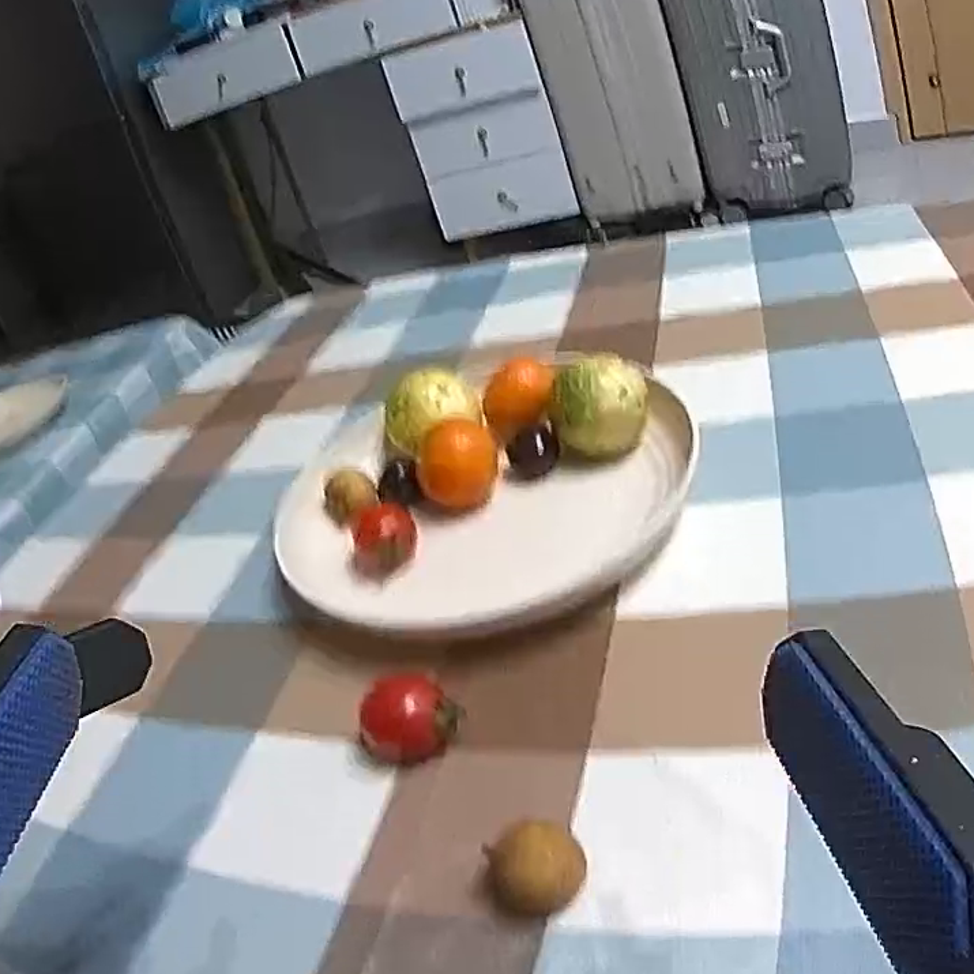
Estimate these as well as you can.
Judging by the image, how wide do you think the red tomato at pixel (409, 717) is, in centimeters? Return JSON. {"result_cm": 3.4}
What is the depth value of the plate at pixel (15, 409), in centimeters? Return JSON. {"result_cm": 103.1}
Does the small brown round fruit at pixel (537, 864) or the red tomato at pixel (409, 717) sit farther from the camera? Return JSON. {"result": "red tomato"}
